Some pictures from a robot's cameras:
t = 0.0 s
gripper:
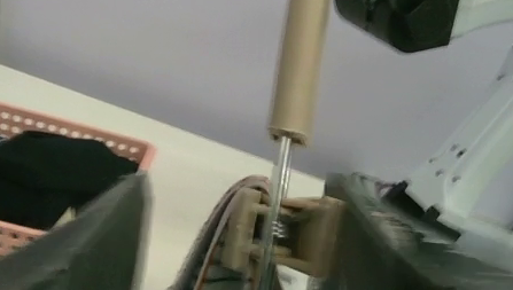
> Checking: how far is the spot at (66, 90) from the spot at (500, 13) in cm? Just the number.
70.2
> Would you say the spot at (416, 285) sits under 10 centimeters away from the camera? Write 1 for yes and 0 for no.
1
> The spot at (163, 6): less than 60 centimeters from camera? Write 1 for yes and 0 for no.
0
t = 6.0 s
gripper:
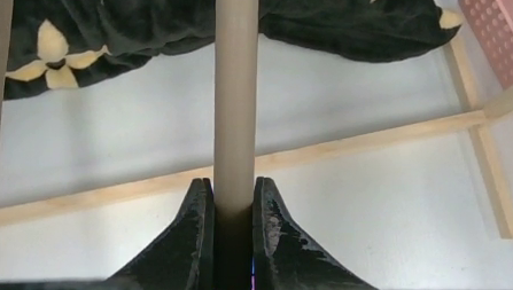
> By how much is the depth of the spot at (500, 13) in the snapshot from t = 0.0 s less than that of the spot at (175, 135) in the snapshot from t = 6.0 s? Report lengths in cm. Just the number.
19.6
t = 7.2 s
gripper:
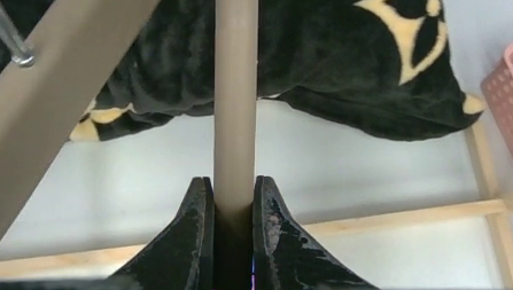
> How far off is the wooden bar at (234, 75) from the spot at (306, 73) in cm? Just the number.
41.3
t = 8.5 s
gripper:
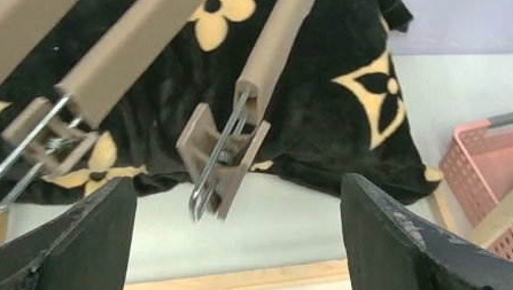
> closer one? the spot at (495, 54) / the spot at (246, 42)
spot at (246, 42)
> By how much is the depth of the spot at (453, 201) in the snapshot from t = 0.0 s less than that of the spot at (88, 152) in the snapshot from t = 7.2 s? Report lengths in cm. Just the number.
8.6
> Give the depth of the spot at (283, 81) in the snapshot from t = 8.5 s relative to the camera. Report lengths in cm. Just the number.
60.5
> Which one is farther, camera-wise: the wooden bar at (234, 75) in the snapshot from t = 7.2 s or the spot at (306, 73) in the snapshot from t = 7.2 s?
spot at (306, 73) in the snapshot from t = 7.2 s
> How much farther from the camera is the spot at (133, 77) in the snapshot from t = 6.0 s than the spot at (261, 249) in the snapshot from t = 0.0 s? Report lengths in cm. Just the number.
46.7
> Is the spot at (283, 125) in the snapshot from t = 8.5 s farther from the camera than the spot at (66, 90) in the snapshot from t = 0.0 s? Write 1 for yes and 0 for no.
0
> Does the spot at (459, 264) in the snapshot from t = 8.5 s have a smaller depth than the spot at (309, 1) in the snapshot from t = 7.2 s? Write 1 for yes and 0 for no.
1
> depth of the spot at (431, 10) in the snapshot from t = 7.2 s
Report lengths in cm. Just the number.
48.2
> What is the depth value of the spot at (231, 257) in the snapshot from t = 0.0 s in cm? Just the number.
13.1
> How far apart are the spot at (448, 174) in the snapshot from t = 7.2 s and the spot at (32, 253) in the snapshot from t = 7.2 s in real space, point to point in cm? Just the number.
49.5
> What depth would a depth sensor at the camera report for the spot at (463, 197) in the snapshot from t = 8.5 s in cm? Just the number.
70.7
